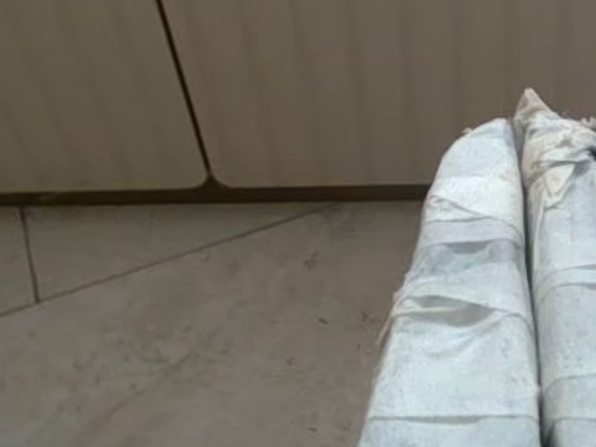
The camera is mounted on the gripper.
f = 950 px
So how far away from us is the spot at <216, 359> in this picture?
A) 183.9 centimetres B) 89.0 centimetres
B)
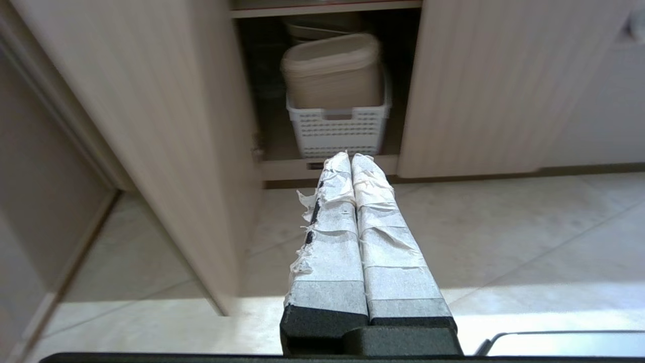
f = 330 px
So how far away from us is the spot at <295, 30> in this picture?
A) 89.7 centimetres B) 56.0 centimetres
A)
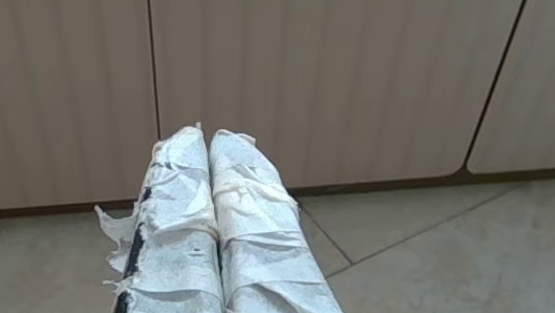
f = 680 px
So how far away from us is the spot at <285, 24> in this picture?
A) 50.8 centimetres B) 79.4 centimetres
B)
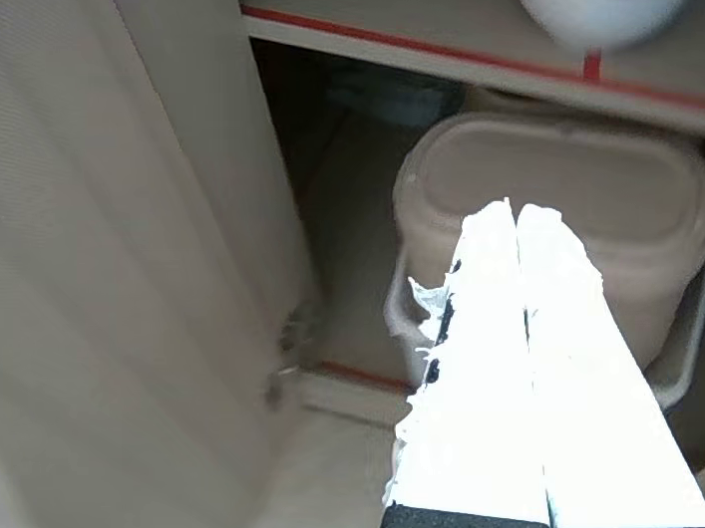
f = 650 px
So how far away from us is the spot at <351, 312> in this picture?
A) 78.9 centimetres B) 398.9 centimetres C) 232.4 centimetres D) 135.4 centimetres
A)
